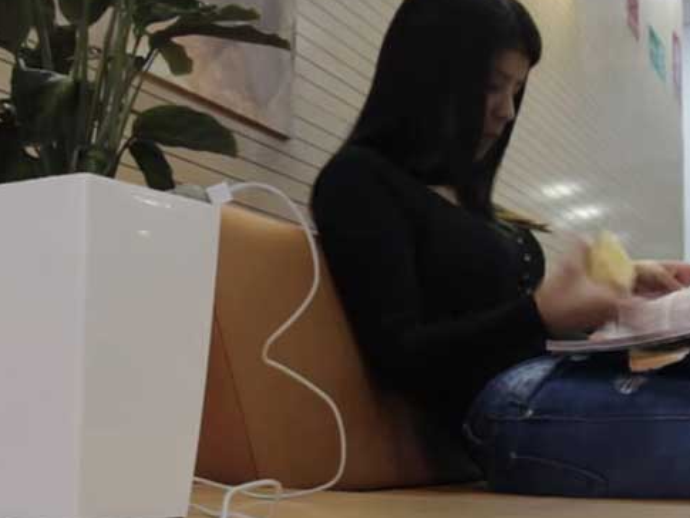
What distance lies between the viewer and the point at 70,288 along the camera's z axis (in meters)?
0.91

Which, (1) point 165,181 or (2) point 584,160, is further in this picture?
(2) point 584,160

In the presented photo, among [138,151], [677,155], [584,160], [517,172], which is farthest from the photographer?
[677,155]

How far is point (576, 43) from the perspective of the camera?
13.8 feet

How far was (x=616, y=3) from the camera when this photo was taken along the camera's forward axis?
4695 millimetres

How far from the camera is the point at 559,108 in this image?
3968 mm

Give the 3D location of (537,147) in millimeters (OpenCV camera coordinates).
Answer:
(618, -360, 3682)

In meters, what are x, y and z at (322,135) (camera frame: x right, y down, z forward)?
(-0.05, -0.25, 2.33)

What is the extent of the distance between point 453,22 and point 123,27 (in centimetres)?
92

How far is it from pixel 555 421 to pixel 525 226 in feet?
2.50

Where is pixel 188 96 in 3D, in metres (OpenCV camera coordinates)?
(-0.26, -0.27, 1.85)

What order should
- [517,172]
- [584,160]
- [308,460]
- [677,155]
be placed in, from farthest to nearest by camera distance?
[677,155], [584,160], [517,172], [308,460]

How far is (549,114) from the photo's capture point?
3.85 metres

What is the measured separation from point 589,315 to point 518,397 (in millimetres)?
158

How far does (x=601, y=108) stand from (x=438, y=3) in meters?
2.77

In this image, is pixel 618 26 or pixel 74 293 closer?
pixel 74 293

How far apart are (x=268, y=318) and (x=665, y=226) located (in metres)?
4.52

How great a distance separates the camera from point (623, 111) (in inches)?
193

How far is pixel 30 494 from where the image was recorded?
93 cm

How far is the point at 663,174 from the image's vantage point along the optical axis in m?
5.69

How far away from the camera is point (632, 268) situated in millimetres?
1802

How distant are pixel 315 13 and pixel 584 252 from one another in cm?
100

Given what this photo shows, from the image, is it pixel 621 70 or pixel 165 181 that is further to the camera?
pixel 621 70
